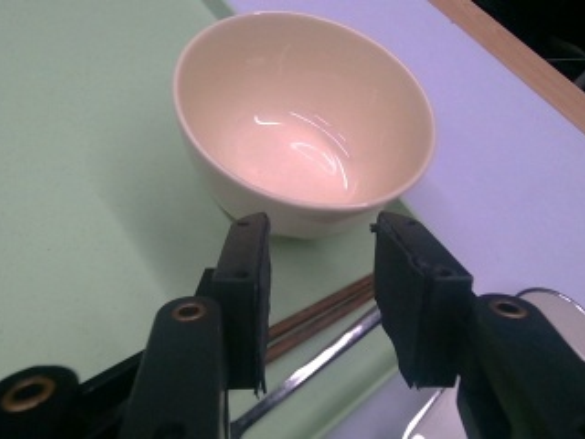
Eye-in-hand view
Could you check if the spot at pixel x=335, y=405 is closer to the camera than 40 centimeters?
yep

Could you check if the spot at pixel x=372, y=63 is closer to the camera than 30 centimeters?
yep

Could you check if the spot at pixel x=74, y=196 is closer to the camera than 10 centimeters?
nope

Could you check if the spot at pixel x=395, y=374 is closer to the camera than 28 centimeters?
yep

